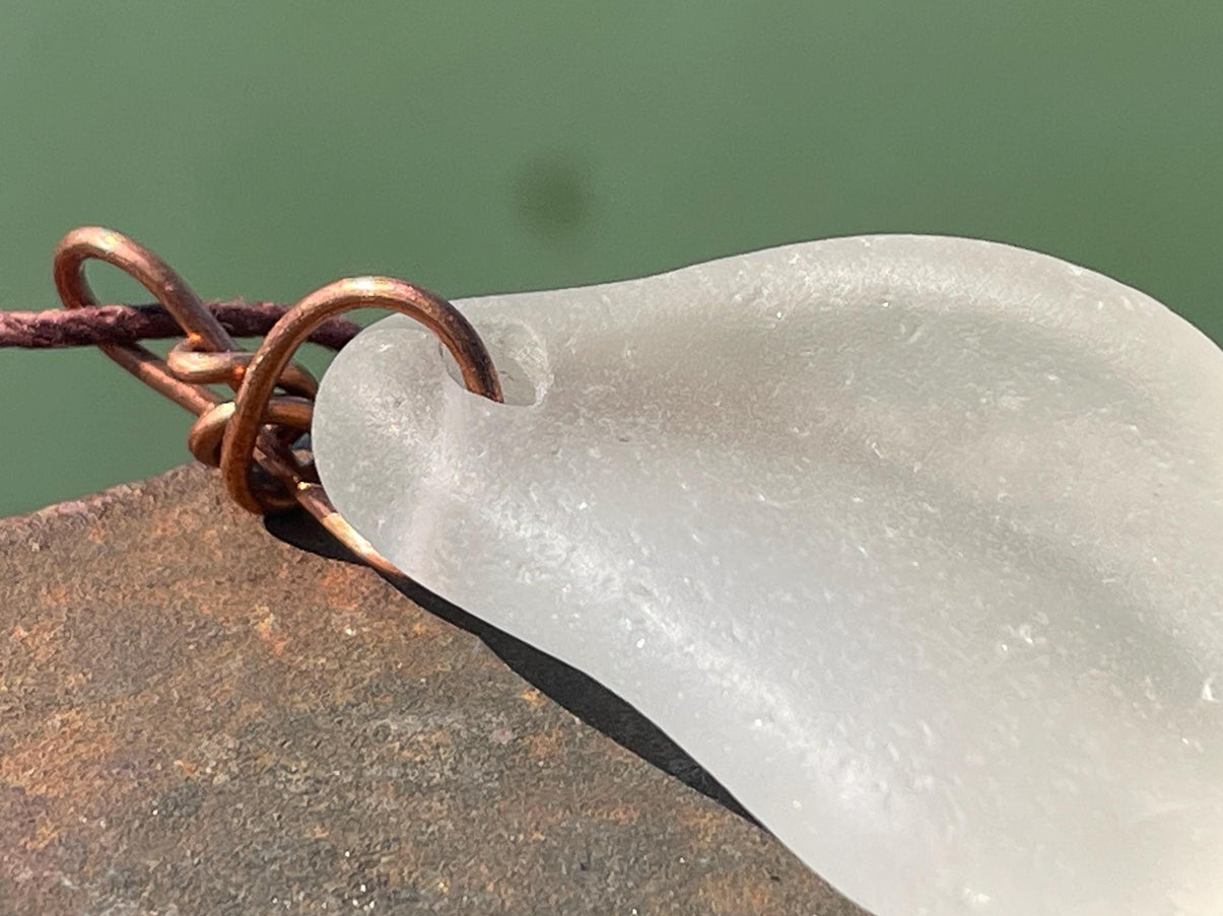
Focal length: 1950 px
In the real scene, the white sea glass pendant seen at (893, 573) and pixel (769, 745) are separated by 0.7 centimeters, point to point.
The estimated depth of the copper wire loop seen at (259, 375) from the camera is 6.6 centimeters.
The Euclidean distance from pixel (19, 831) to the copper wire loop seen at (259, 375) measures 1.7 centimeters.
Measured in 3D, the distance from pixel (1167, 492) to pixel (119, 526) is 3.9 centimeters.
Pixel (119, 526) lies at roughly 7.4 centimeters from the camera.
